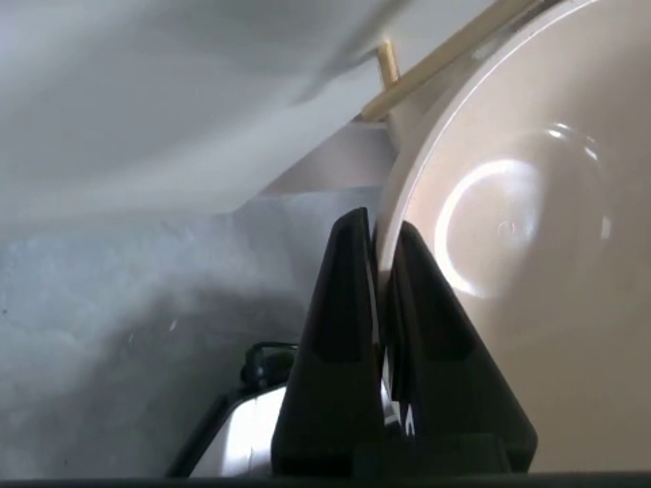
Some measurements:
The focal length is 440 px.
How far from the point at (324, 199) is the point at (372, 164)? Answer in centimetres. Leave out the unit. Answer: 14.7
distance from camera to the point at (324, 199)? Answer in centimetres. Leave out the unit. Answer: 87.6
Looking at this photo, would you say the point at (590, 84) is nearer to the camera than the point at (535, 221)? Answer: yep
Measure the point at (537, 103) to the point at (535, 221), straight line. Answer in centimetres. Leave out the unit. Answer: 4.7
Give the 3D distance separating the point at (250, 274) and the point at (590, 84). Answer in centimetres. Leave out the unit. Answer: 69.7
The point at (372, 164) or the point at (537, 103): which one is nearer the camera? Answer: point at (537, 103)
